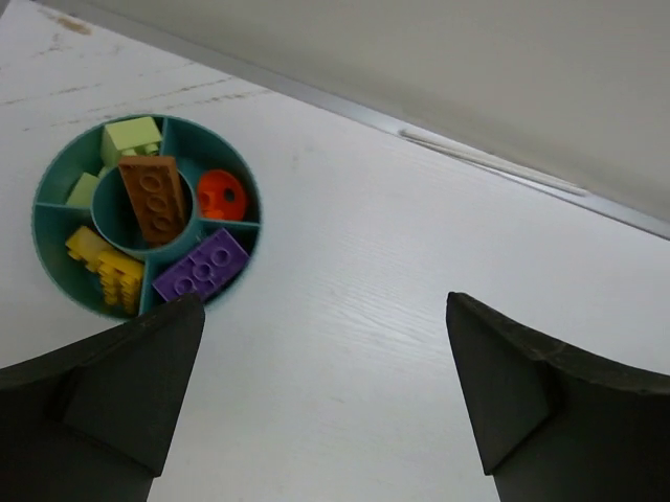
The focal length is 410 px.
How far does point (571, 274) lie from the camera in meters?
0.458

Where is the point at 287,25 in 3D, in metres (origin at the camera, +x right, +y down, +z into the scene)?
(-0.048, -0.221, 0.388)

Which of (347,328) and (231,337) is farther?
(347,328)

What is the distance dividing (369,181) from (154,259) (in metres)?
0.231

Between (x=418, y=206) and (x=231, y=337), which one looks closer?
(x=231, y=337)

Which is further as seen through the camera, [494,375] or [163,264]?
[163,264]

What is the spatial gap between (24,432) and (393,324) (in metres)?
0.355

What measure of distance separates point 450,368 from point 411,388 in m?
0.045

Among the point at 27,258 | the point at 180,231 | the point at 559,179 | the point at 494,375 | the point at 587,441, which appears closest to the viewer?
the point at 587,441

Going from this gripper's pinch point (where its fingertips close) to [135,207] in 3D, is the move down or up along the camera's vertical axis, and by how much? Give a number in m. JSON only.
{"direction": "up", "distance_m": 0.049}

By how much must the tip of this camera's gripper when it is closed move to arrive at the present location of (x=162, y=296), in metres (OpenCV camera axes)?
(-0.117, 0.012, 0.137)

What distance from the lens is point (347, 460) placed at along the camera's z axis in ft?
1.220

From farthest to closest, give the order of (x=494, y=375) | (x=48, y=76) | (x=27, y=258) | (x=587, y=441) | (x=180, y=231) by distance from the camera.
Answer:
(x=48, y=76) > (x=27, y=258) > (x=180, y=231) > (x=494, y=375) > (x=587, y=441)

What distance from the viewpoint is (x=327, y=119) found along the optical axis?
427mm

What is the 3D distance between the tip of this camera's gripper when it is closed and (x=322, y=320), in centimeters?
24.4

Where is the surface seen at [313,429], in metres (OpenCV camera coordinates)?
(-0.022, 0.156, 0.370)

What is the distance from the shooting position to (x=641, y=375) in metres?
0.072

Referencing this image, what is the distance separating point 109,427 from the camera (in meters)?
0.091

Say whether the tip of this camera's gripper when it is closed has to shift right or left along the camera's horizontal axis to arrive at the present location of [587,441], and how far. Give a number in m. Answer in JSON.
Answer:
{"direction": "right", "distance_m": 0.047}

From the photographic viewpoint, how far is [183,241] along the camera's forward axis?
26.8 centimetres

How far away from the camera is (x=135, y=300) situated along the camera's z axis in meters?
0.298

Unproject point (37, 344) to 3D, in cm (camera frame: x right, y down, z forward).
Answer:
(-24.8, 7.2, 33.4)

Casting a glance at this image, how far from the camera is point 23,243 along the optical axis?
0.345 metres

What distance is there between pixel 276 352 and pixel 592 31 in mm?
360

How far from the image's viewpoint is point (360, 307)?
399mm

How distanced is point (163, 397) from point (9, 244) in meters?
0.324

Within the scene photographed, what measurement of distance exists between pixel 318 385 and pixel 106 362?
0.305 meters
